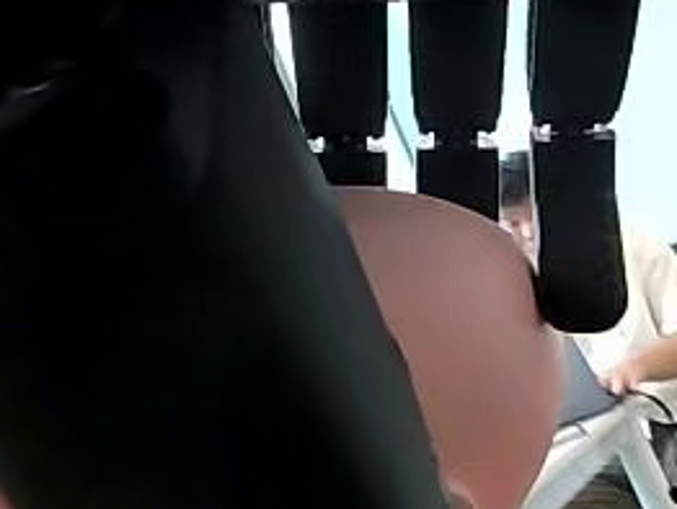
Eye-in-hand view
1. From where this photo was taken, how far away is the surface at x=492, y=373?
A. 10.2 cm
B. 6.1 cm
A. 10.2 cm
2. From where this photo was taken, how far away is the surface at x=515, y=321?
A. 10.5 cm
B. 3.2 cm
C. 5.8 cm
A. 10.5 cm
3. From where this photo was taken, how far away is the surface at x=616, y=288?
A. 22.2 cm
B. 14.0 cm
B. 14.0 cm
